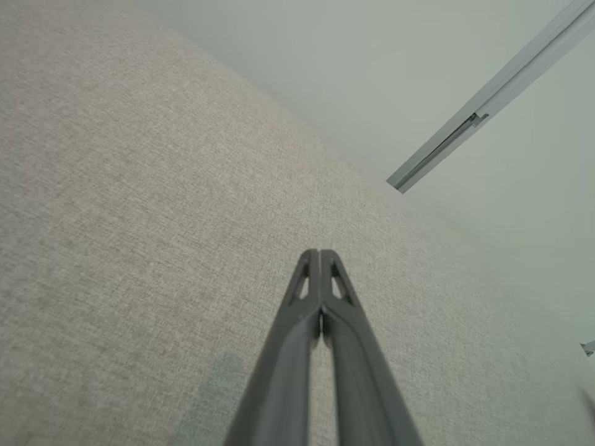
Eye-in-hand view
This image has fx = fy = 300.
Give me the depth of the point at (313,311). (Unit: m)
0.077 metres.
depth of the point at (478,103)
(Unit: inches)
23.3 inches.
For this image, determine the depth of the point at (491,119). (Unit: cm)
60.8 centimetres.
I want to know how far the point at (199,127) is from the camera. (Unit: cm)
25.1 centimetres.
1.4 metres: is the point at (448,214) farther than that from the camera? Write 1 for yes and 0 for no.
0
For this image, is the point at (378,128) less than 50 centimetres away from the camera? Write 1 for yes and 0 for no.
0
